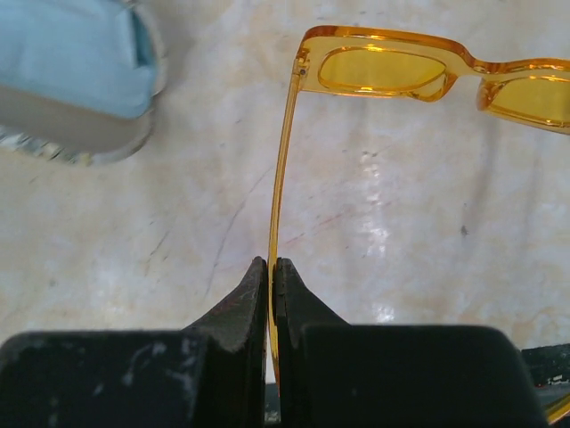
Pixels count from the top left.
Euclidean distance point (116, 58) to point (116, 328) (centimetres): 16
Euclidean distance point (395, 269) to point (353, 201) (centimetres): 5
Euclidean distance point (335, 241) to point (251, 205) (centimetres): 6
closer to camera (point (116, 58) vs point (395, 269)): point (116, 58)
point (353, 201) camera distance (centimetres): 22
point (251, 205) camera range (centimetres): 22
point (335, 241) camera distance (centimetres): 22
